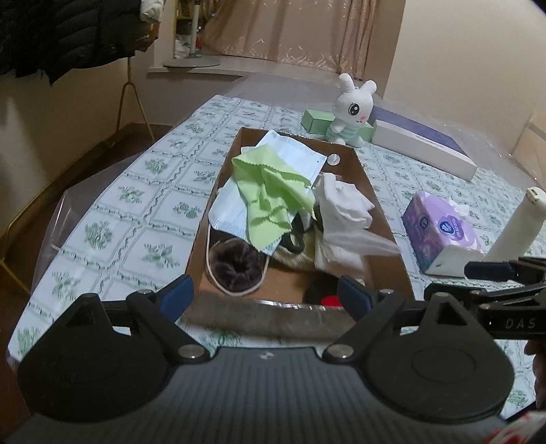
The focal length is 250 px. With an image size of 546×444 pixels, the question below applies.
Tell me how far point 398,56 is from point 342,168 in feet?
3.898

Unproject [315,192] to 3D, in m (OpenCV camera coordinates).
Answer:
(0.058, -0.028, 0.297)

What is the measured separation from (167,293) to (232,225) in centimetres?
16.7

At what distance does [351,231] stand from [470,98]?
1.676m

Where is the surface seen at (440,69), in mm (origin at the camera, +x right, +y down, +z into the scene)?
(1032, -868, 1056)

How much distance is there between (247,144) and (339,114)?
0.234 metres

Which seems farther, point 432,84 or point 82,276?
point 432,84

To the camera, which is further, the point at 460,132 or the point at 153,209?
the point at 460,132

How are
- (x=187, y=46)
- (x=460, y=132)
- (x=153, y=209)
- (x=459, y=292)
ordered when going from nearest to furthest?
(x=459, y=292) < (x=153, y=209) < (x=460, y=132) < (x=187, y=46)

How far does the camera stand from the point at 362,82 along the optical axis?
1.662 m

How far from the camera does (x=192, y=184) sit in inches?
15.32

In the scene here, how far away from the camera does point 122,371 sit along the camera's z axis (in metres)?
0.046

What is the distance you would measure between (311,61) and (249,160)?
2001 millimetres

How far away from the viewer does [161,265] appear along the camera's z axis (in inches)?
10.60

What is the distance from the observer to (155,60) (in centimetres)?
132.8

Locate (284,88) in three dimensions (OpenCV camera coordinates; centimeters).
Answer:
(7.4, -52.7, 96.7)

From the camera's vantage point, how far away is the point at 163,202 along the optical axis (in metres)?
0.347

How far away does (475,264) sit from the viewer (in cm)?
18.3

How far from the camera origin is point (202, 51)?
1.861m

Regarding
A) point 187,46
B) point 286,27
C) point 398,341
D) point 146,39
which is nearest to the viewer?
point 398,341

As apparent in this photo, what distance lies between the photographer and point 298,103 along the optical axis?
81.0 cm

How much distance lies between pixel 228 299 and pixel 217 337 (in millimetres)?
62

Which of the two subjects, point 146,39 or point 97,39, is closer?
point 97,39
